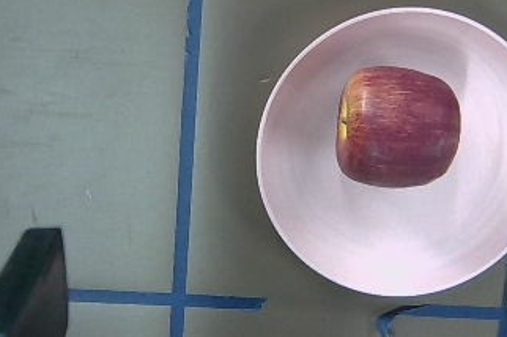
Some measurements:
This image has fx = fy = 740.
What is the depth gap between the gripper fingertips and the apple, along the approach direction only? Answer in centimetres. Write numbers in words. twenty-seven centimetres
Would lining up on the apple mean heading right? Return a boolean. true
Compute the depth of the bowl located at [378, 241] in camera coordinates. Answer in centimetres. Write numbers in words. fifty-one centimetres
